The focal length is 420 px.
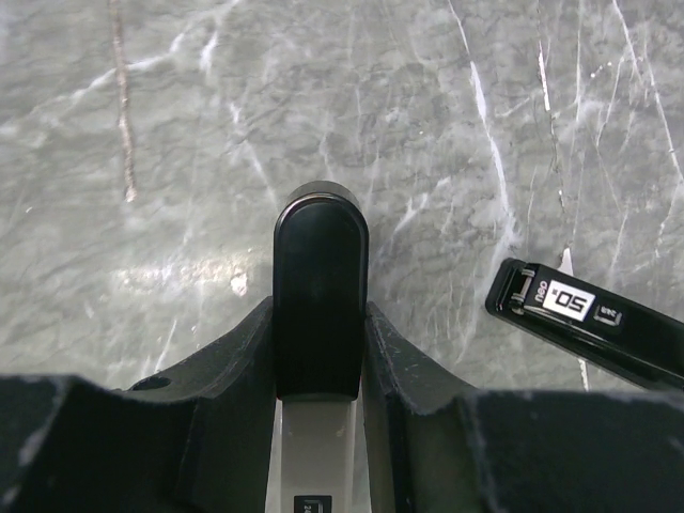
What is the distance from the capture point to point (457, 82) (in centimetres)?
22.6

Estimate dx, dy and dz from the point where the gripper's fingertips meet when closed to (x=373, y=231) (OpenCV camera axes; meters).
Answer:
(0.023, -0.032, 0.068)

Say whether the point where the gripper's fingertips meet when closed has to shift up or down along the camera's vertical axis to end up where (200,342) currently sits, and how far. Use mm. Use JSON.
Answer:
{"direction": "down", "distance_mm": 23}

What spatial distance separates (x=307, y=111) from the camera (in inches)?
8.45

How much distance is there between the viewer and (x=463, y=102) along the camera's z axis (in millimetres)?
226

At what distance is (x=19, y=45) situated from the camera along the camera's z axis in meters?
0.20

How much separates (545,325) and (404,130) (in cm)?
12.5

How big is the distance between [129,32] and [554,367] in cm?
28.1

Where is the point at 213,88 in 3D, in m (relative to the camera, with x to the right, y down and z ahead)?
(-0.064, -0.086, 0.209)

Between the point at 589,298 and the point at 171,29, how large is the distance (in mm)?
239

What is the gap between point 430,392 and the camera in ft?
0.24

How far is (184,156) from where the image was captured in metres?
0.21

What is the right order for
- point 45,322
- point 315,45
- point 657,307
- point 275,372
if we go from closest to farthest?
point 275,372, point 45,322, point 315,45, point 657,307

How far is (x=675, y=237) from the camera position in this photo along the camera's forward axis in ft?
0.79

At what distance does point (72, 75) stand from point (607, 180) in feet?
0.94

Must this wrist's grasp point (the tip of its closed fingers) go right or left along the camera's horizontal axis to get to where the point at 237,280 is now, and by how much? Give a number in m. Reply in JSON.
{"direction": "left", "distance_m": 0.045}

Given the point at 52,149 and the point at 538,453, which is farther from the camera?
the point at 52,149

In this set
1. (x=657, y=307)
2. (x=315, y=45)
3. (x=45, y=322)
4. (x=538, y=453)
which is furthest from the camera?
(x=657, y=307)

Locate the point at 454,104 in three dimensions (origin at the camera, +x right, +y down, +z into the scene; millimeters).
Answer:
(62, -84, 225)

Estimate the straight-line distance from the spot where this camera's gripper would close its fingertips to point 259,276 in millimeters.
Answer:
70

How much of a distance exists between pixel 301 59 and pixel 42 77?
12.5cm

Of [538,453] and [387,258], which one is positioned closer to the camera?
[538,453]

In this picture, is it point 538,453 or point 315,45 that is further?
point 315,45

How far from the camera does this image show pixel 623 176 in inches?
9.31

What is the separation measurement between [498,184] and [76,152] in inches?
8.47

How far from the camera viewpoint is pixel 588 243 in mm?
232

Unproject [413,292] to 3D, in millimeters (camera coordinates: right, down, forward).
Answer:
(38, 17, 219)
